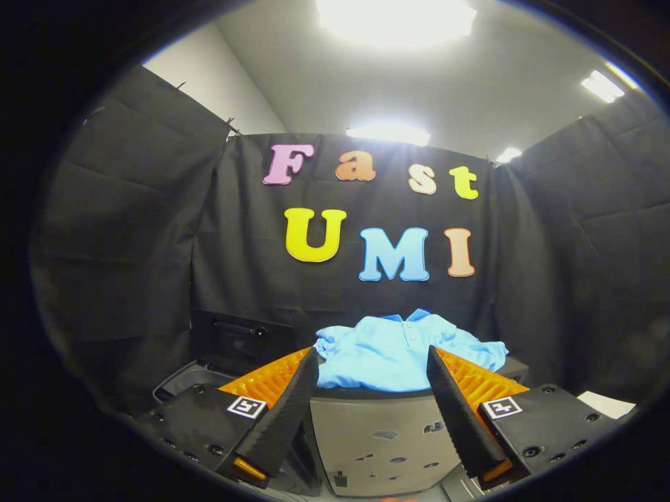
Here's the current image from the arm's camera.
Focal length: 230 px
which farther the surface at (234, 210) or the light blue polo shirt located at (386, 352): surface at (234, 210)
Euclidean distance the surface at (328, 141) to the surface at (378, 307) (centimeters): 116.1
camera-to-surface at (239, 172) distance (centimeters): 120.2
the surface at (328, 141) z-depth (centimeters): 128.8
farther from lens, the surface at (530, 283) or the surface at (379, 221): surface at (379, 221)
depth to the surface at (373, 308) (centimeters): 109.0
